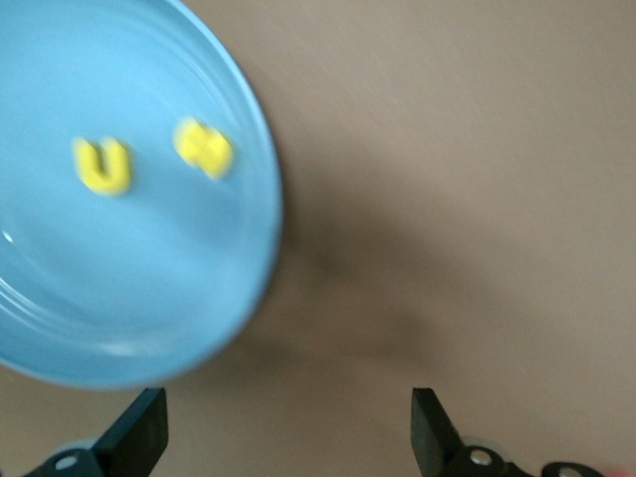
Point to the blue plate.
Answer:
[33,288]

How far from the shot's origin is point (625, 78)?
17.7cm

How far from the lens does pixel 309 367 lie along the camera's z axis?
22.6 centimetres

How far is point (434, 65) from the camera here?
0.598 ft

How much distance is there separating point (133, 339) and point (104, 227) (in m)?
0.06

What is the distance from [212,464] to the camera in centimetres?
24.8

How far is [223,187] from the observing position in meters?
0.20

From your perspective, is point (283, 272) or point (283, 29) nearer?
point (283, 29)

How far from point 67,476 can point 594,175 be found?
0.736 feet

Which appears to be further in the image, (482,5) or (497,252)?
(497,252)

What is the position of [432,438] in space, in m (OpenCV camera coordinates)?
(0.034, 0.059, 0.121)

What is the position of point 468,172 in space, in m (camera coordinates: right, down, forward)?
(0.070, -0.031, 0.193)

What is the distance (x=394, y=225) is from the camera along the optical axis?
0.664 feet

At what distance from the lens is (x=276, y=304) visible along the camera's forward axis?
0.715ft

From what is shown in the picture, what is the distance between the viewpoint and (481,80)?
18.2cm

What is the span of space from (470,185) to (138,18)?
164 mm

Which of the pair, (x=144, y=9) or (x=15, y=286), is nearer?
(x=144, y=9)

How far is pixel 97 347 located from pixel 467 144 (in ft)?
0.69
